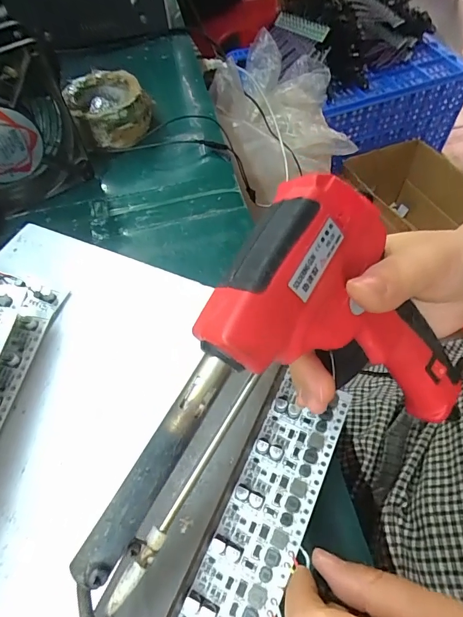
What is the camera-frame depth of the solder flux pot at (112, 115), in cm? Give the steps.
Edges: (64, 102), (152, 102)
Real span across the view ≈ 8.9 cm
Span in the image = 152 - 64 = 88 px
Focal length ≈ 390 px
Distance from the camera = focal length × real span / span in the image = 390 × 8.9 / 88 = 39.4 cm
